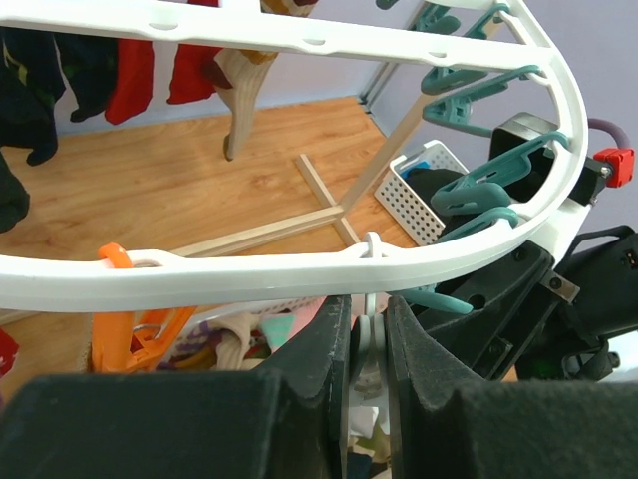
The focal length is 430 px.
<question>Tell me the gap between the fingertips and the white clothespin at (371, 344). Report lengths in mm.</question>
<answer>27 mm</answer>
